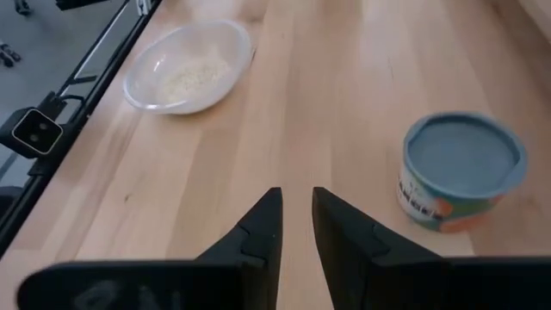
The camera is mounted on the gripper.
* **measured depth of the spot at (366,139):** 25.7 centimeters
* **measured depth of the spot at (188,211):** 25.8 centimeters
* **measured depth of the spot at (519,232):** 18.7 centimeters
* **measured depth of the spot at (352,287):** 6.7 centimeters
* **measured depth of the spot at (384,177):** 23.2 centimeters
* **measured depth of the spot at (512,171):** 15.7 centimeters
